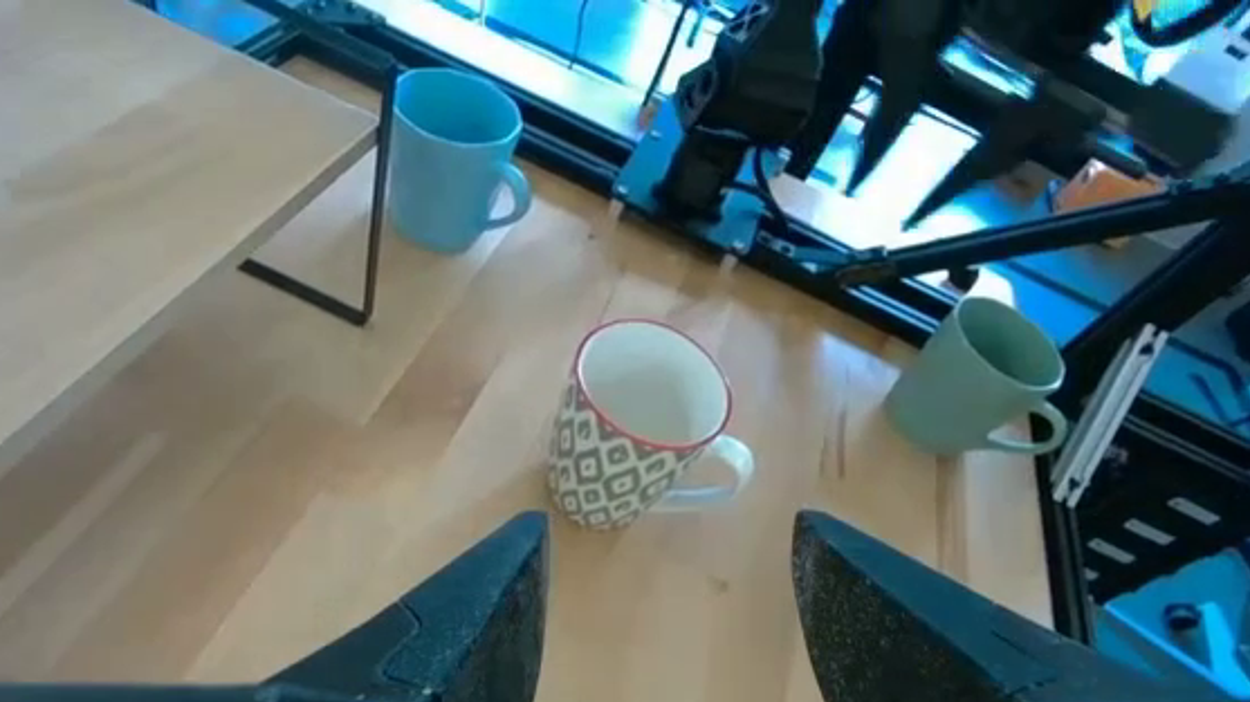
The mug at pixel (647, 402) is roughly 3.9 inches across.
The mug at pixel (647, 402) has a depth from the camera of 16.1 inches.
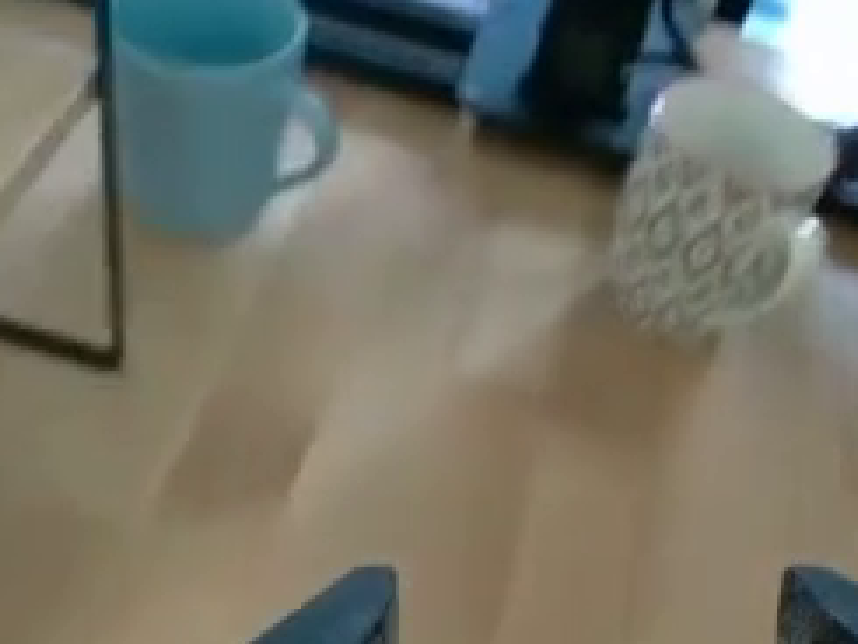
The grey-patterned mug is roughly 3.2 inches across.
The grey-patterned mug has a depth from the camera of 19.4 inches.
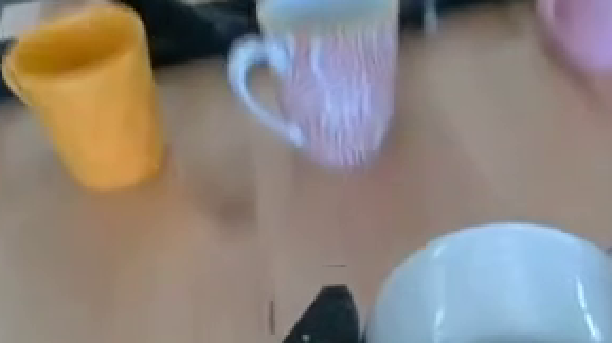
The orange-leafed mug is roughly 3.1 inches across.
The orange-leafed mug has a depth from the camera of 18.1 inches.
